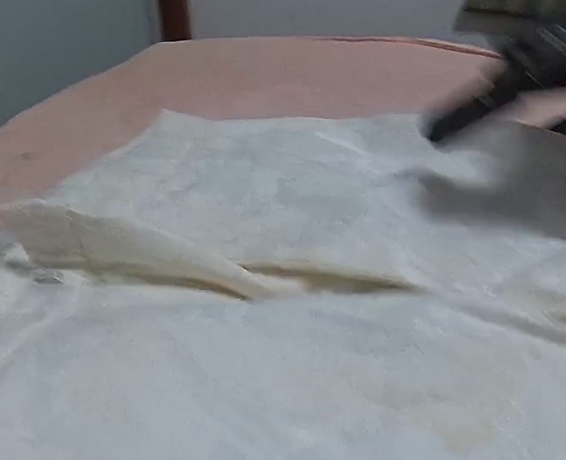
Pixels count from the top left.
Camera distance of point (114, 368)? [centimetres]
around 17.4 centimetres

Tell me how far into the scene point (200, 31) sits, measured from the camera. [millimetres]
around 1532 millimetres

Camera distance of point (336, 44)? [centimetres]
around 57.1 centimetres

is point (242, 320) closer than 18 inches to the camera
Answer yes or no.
yes

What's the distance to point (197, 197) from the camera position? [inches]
around 10.7 inches

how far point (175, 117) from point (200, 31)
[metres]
around 1.270 metres

